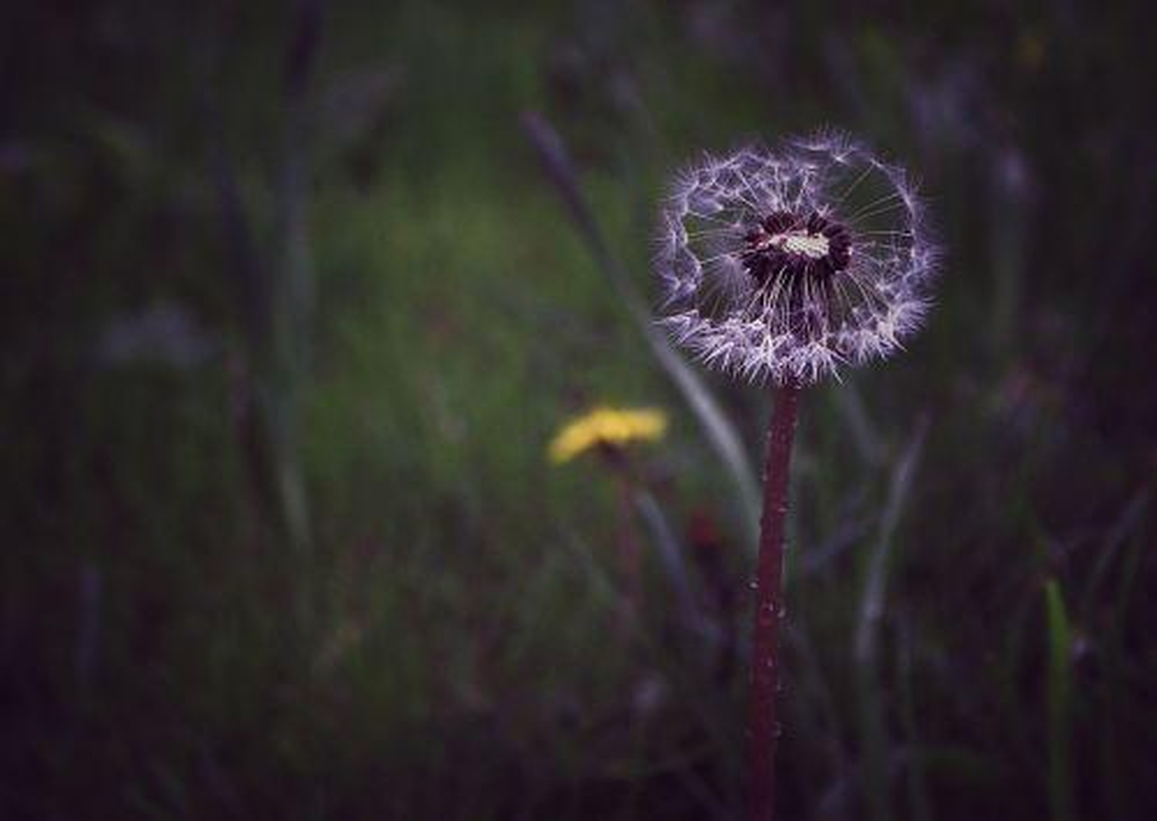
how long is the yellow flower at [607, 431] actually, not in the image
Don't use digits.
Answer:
Three centimetres
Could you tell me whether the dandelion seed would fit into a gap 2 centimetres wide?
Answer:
Nope
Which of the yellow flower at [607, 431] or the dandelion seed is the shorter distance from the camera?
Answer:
The dandelion seed
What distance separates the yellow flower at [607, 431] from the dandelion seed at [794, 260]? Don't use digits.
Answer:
Fourteen centimetres
